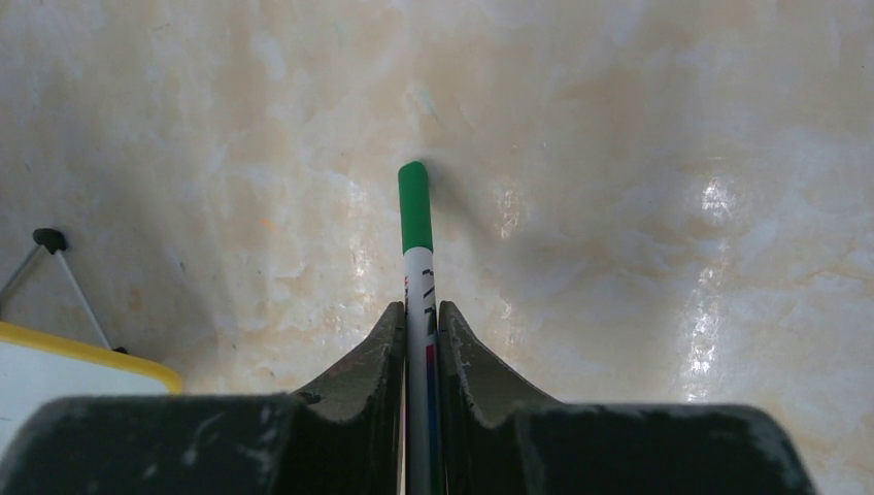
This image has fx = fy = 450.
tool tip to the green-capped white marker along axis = 2.7 cm
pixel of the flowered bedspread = No flowered bedspread visible
